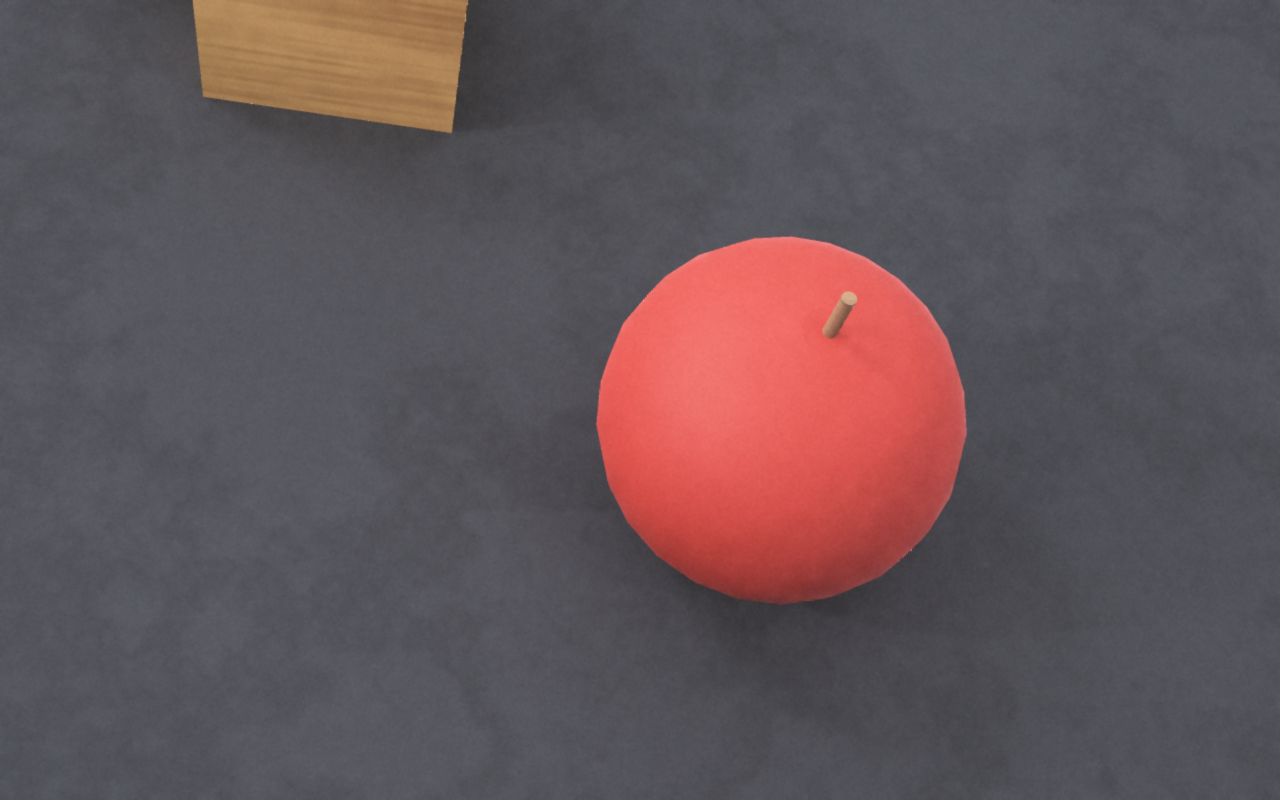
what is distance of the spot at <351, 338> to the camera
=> Looks like 28.5 cm.
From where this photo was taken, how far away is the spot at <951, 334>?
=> Its depth is about 31.3 cm.
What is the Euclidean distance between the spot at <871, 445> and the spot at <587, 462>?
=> About 7.0 cm.
